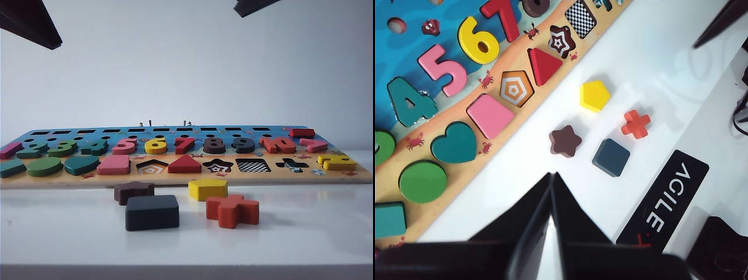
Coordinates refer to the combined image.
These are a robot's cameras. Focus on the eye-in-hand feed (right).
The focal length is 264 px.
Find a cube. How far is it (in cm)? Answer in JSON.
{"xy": [611, 156], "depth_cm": 28.2}
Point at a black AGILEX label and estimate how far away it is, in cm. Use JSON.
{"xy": [663, 199], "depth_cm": 35.1}
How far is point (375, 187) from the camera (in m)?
0.203
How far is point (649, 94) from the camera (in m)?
0.329
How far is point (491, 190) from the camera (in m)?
0.247
